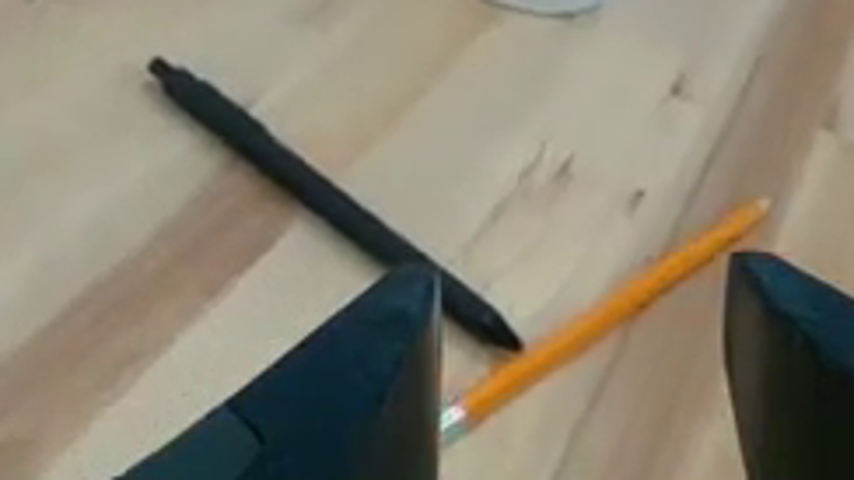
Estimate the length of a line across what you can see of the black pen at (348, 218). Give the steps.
Actual size ≈ 14.6 cm
Opposite edges: (150, 62), (516, 350)
Size in pixels = √((516 - 150)² + (350 - 62)²) = 466 px
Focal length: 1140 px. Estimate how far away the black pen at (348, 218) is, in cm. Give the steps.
Depth = focal length × actual size / size in pixels = 1140 × 14.6 / 466 = 35.7 cm
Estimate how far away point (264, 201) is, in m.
0.338
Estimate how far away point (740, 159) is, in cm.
43.6
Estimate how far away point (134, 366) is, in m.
0.282
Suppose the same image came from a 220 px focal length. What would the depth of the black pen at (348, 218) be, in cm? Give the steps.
Depth = focal length × actual size / size in pixels = 220 × 14.6 / 466 = 6.9 cm
